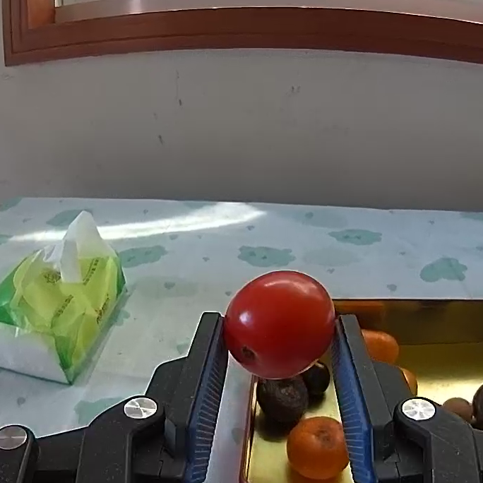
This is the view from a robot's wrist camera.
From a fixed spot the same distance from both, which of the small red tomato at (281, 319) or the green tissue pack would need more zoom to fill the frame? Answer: the small red tomato
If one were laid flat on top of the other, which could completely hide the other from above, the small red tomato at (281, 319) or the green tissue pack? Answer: the green tissue pack
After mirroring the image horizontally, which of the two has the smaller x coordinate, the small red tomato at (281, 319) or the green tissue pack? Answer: the small red tomato
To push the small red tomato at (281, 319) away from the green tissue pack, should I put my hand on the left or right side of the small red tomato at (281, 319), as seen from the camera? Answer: left
